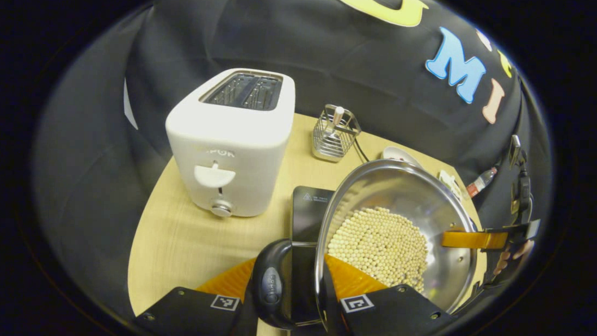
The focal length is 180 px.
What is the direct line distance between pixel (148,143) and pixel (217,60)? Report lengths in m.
0.492
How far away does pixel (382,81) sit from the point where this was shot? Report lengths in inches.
17.2
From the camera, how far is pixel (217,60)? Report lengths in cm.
35.4
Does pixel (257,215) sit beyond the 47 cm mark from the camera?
no
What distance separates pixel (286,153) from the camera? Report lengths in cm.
37.6
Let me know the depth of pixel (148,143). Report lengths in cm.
52.5
